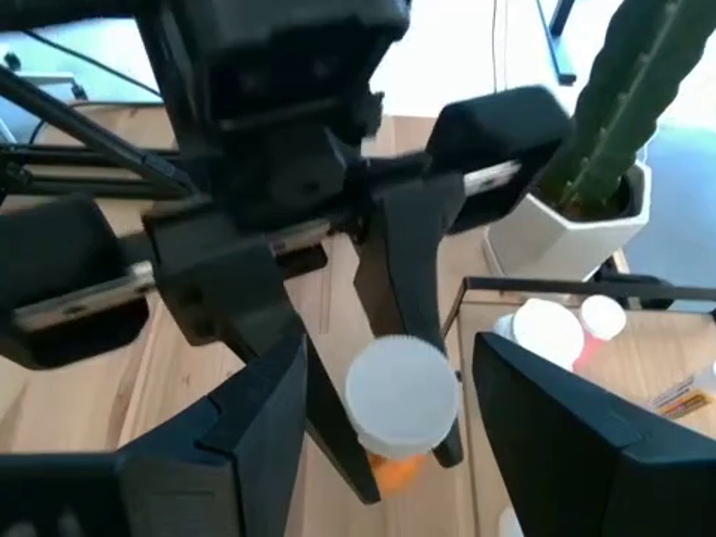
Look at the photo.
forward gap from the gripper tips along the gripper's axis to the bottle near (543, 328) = 141 mm
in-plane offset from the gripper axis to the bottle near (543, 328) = Right by 95 mm, then down by 68 mm
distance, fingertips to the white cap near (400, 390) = 9 mm
